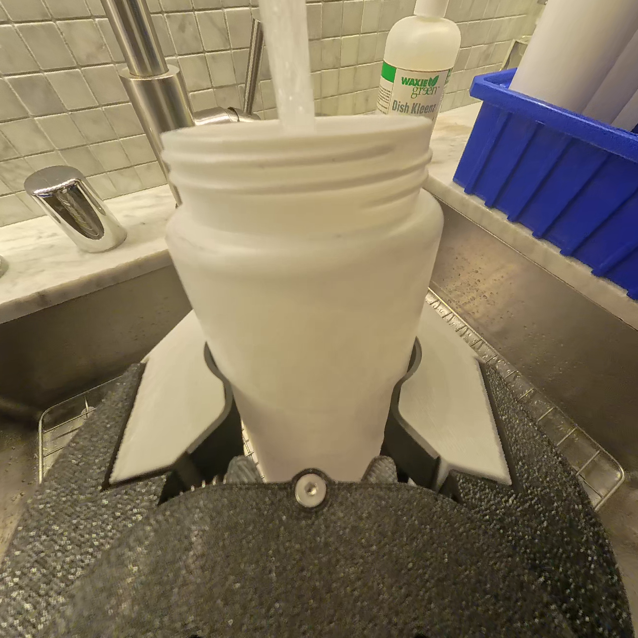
Of the two, the point at (563, 391) and the point at (480, 66), the farther is the point at (480, 66).
Of the two, the point at (424, 346) and the point at (432, 218), the farther is the point at (424, 346).
Of the two, the point at (456, 521) and the point at (626, 567), the farther is the point at (626, 567).
The z-distance from the camera to the point at (9, 56) is 214 millimeters.
The point at (456, 521) and the point at (432, 218) sit about 60 millimeters from each other.
